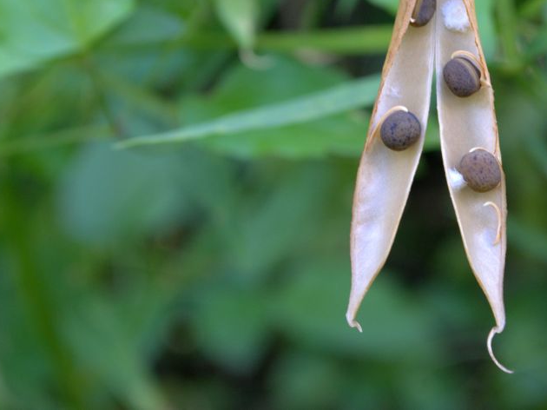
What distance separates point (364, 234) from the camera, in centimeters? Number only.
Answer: 14.1
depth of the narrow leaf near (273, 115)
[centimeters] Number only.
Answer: 17.5
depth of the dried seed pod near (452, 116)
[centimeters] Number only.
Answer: 14.9
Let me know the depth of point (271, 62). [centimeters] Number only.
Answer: 20.9
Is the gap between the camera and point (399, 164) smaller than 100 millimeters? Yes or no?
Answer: no
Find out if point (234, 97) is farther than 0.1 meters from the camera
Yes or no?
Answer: yes
